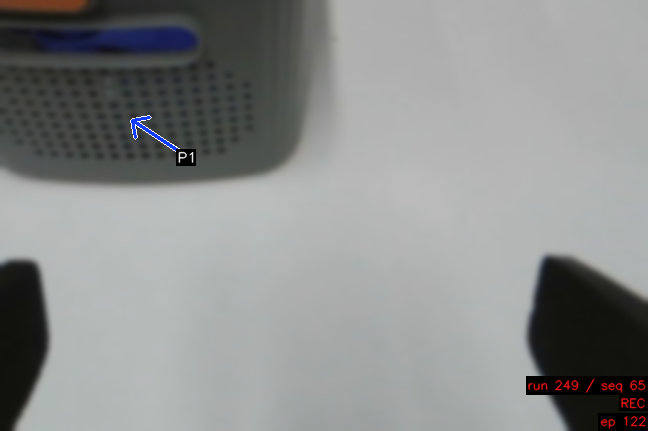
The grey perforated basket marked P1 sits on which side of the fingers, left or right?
left

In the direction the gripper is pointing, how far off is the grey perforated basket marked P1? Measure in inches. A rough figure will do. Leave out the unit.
11

